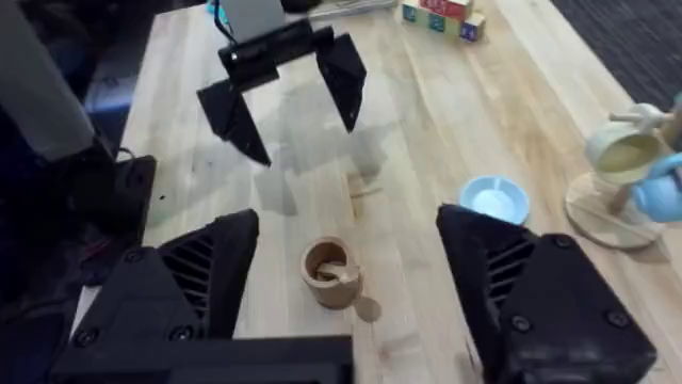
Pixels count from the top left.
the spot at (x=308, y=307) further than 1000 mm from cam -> no
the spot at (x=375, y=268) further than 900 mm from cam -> no
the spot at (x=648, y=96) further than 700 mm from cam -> yes
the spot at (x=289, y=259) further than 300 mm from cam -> yes
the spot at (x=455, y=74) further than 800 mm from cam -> no
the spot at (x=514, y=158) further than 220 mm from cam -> yes
